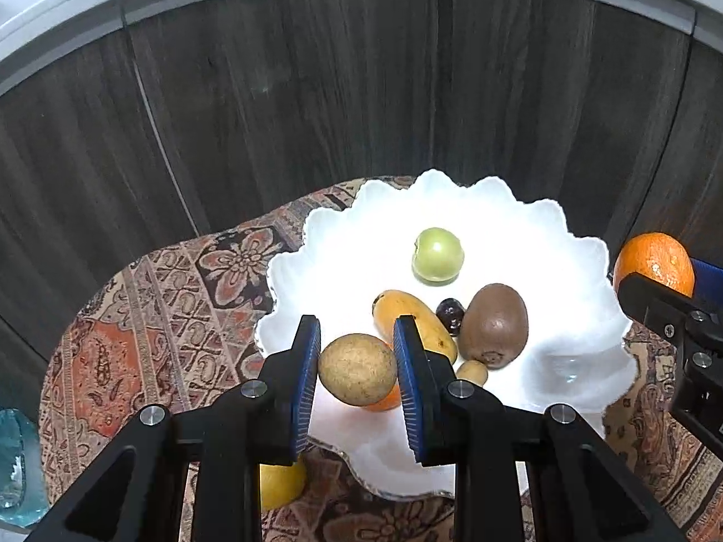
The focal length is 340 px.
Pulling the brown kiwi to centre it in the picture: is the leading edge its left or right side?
Left
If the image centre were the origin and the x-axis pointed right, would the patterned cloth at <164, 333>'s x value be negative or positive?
Negative
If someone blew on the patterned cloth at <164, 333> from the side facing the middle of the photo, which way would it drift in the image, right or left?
Left
